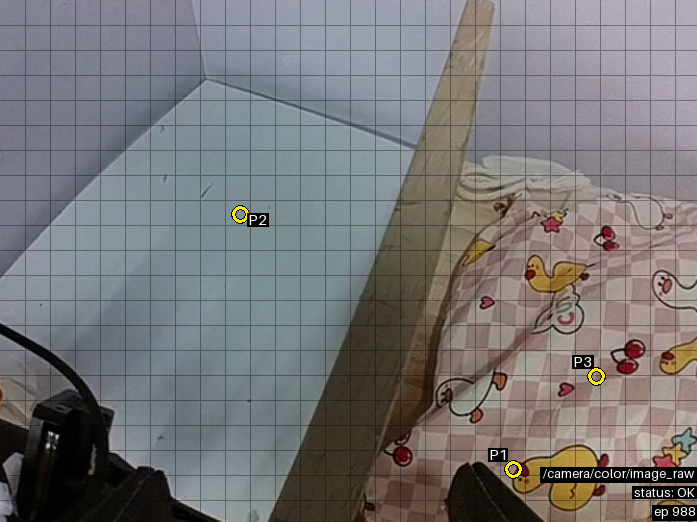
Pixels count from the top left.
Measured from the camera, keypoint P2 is 52.1 centimeters away.
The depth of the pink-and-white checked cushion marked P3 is 22.7 centimeters.
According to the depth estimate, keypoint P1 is 22.3 centimeters from the camera.
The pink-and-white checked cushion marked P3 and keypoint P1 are 6.7 centimeters apart.
